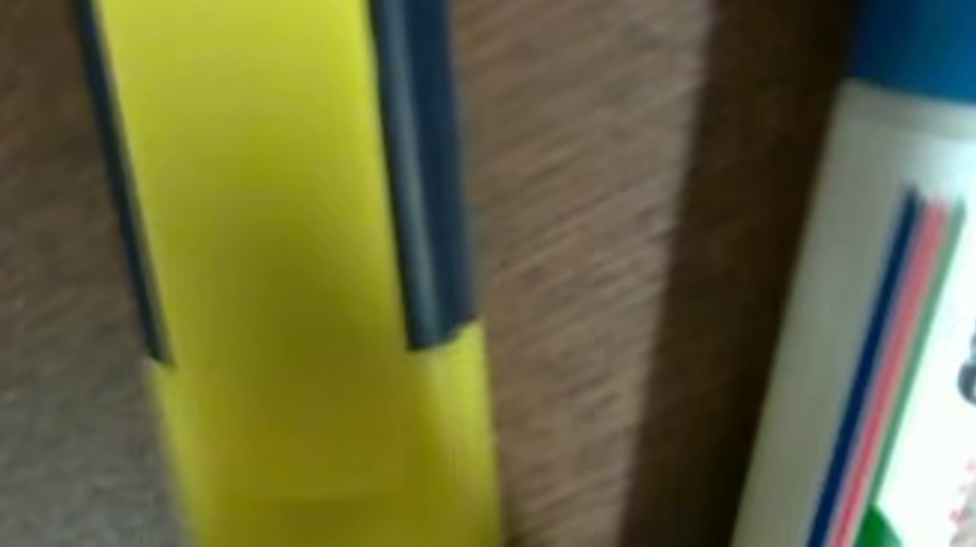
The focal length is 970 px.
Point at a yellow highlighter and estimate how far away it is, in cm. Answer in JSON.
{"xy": [302, 239], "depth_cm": 6.2}
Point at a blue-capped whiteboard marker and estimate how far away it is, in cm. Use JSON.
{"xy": [941, 301], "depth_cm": 6.1}
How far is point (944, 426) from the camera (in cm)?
6.5
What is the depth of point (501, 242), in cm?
7.7
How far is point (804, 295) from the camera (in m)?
0.069
